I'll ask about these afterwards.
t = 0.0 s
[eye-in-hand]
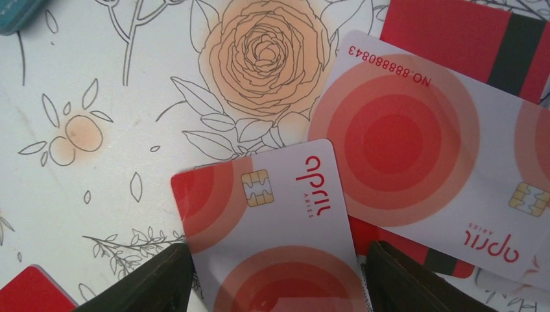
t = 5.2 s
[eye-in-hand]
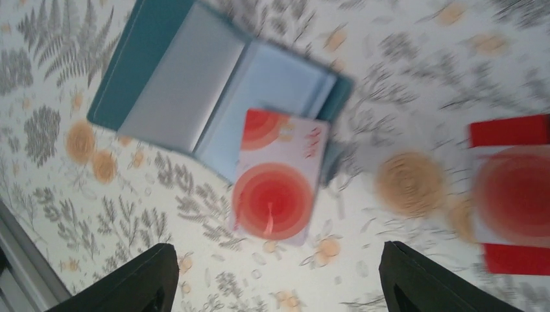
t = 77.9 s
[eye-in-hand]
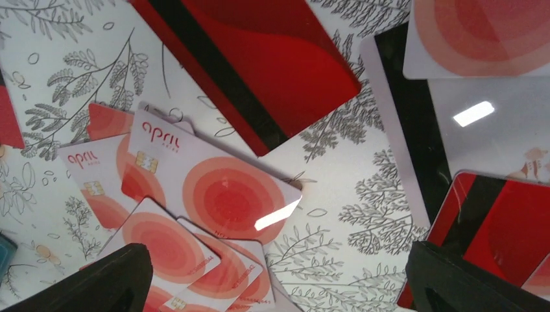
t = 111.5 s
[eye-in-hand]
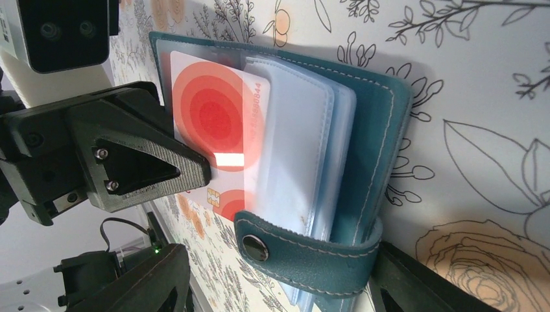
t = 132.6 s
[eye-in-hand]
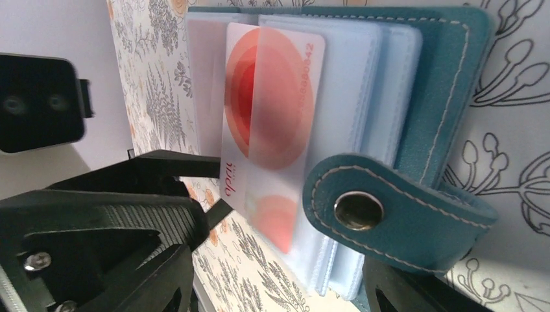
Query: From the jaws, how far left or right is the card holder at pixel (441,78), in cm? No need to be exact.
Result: For the card holder at pixel (441,78): 4 centimeters right.
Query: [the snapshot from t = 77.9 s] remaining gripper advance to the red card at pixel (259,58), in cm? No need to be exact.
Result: 4 centimeters more.
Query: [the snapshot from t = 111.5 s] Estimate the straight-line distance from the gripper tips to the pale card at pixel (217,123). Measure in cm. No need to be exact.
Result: Looks like 7 centimeters.
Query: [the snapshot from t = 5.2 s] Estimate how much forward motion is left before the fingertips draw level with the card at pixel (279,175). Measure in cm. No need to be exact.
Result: About 9 centimeters, forward only.
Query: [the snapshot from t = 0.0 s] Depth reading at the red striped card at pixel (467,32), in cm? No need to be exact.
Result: Close to 8 centimeters.
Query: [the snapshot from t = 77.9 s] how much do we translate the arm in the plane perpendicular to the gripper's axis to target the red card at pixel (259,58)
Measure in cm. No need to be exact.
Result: Adjust 1 centimeter left and 6 centimeters up.
